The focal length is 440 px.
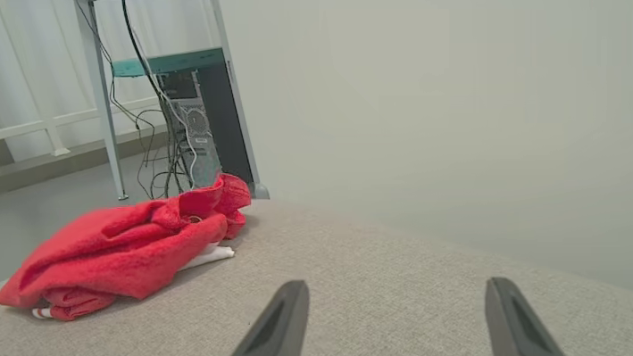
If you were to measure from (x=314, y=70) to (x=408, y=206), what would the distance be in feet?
0.946

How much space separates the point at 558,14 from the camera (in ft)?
1.579

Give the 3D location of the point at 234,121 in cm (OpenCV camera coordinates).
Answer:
(-30.8, -21.2, 180.6)

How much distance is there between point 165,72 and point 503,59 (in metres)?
1.045

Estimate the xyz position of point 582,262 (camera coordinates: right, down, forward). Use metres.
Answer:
(0.354, 0.112, 0.534)

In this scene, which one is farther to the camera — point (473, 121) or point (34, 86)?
point (34, 86)

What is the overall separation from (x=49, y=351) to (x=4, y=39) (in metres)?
2.051

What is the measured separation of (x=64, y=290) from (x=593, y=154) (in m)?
0.545

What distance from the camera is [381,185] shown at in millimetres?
767

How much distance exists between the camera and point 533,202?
1.851 ft

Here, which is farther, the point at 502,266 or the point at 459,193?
the point at 459,193

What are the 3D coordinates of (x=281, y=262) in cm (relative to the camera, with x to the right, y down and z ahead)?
(-2.9, 7.3, 38.4)

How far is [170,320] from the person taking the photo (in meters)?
0.320

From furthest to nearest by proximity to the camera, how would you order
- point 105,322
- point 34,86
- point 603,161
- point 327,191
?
1. point 34,86
2. point 327,191
3. point 603,161
4. point 105,322

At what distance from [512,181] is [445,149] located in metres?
0.113

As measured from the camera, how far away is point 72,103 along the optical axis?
2.143 meters

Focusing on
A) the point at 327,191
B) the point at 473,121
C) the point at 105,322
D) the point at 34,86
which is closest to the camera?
the point at 105,322

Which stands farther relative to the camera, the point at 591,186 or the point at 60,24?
the point at 60,24

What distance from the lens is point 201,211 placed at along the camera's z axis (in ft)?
1.330

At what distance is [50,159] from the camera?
203.3cm

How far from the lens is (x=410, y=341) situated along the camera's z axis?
0.254 meters

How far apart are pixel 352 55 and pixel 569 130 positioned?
358mm

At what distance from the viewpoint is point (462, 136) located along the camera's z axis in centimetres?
61.6
